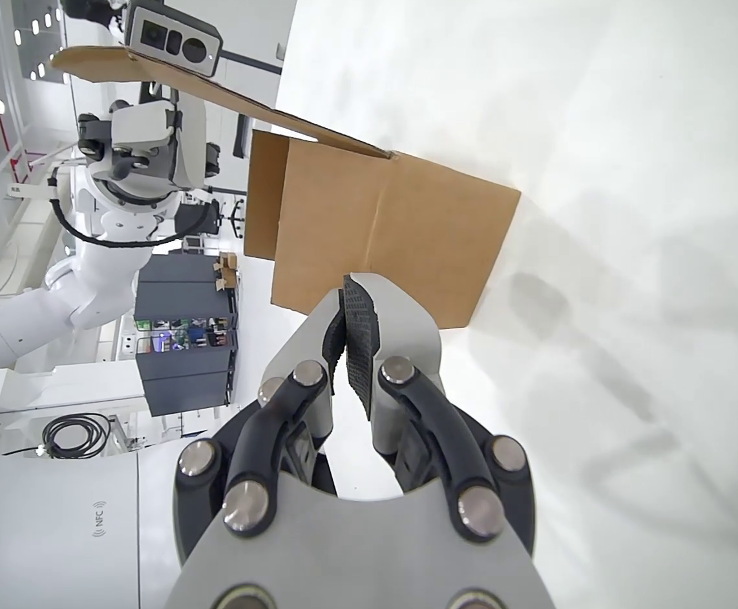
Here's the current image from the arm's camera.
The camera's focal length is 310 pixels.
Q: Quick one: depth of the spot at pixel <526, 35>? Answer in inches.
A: about 5.6 in
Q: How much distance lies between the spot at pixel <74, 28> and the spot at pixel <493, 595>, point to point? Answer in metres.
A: about 7.483 m
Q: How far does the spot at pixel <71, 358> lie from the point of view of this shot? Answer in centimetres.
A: about 547.9 cm
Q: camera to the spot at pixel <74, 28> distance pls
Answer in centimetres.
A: about 414.1 cm
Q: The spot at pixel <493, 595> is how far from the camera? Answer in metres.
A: about 0.049 m
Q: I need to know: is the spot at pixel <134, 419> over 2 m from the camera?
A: yes
